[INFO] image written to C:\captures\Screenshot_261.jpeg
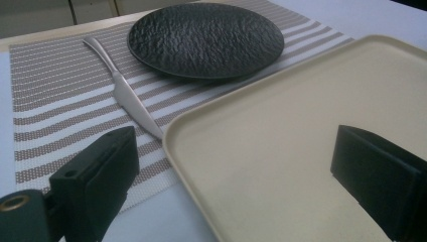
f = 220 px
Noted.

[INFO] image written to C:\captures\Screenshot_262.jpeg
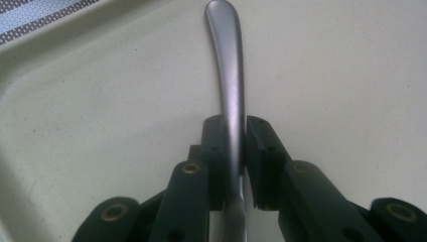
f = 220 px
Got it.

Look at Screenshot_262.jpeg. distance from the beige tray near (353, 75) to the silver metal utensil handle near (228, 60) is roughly 8.5 centimeters
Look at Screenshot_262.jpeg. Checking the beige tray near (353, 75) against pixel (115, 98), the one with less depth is pixel (115, 98).
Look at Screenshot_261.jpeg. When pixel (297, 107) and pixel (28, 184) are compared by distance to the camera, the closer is pixel (28, 184).
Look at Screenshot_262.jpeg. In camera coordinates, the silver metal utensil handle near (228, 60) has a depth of 10.5 centimeters.
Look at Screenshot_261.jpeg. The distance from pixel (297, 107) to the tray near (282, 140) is 5.2 centimeters.
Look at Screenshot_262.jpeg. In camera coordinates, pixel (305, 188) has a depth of 6.0 centimeters.
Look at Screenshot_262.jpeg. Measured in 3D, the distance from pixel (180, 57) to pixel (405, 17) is 15.7 centimeters.
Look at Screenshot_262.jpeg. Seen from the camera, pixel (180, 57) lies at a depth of 12.0 centimeters.
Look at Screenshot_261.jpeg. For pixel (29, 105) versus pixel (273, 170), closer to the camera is pixel (273, 170).
